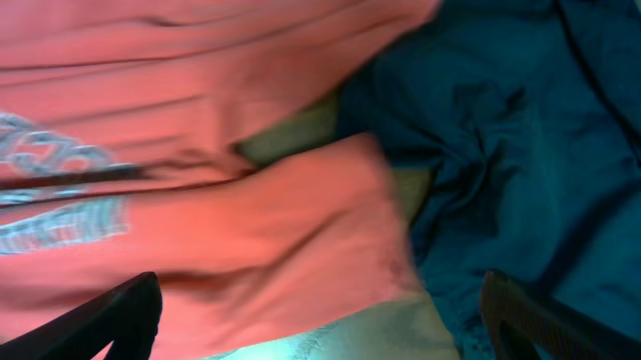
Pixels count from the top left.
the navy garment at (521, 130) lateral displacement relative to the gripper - Right 16.9 centimeters
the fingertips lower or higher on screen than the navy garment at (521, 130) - Lower
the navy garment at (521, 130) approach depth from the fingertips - 19.1 centimeters
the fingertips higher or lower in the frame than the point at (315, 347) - Higher
